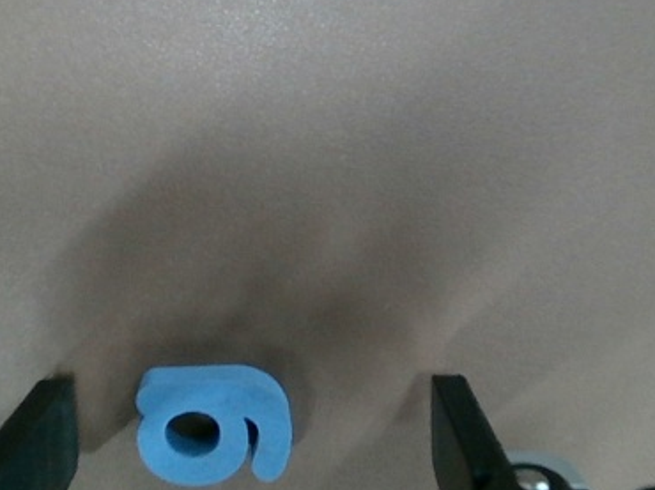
How far should the hand move laterally to line up with the blue letter near (215, 425) (cm)?
Answer: left 0.8 cm
